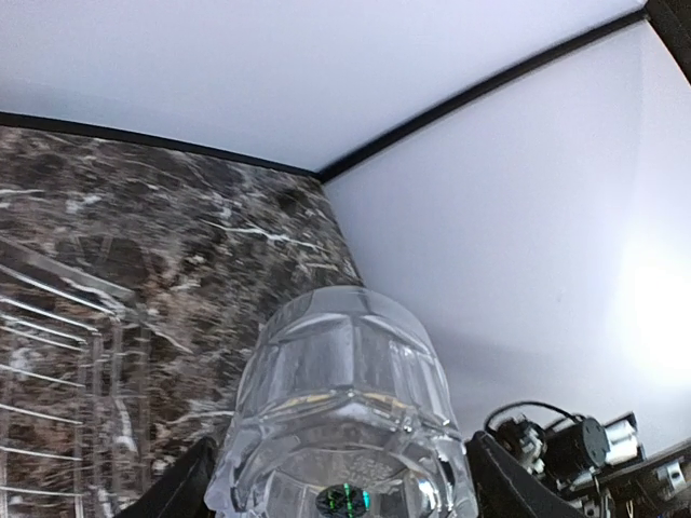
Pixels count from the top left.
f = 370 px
In terms of depth, which comes first from the camera: pixel (334, 92) or pixel (248, 59)?
Answer:
Pixel (248, 59)
Pixel (558, 154) and pixel (53, 155): which of them is farther from the lens?
Answer:
Pixel (558, 154)
Give me the depth of pixel (259, 39). Answer in cm.
Answer:
About 39.4 centimetres
